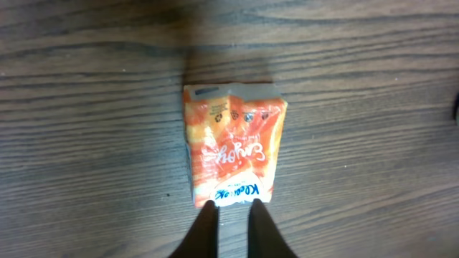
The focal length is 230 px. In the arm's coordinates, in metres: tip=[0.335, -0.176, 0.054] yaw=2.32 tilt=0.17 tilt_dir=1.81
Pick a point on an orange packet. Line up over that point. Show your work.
Orange packet: pixel (234, 111)
Going straight down, the gripper lands at: (219, 158)
Gap right in the picture ≈ 0.009 m
Gap up in the picture ≈ 0.026 m
Picture right, in the arm's axes = (cos(yaw), sin(yaw)) = (cos(2.32), sin(2.32)) = (-0.681, 0.732)
Picture up, in the arm's axes = (-sin(yaw), cos(yaw)) = (-0.732, -0.681)
Move = gap right × picture right + gap up × picture up = 0.009 × (-0.681, 0.732) + 0.026 × (-0.732, -0.681) = (-0.025, -0.011) m
Target = tip + move = (0.335, -0.176) + (-0.025, -0.011) = (0.310, -0.187) m
Length of the move = √((-0.025)² + (-0.011)²) = 0.027 m
Lined up already (within 0.02 m)? 0.027 ≥ 0.02, so no
